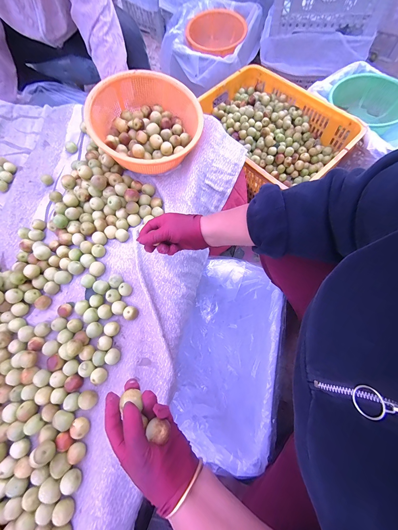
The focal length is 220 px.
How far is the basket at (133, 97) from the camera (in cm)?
54.3
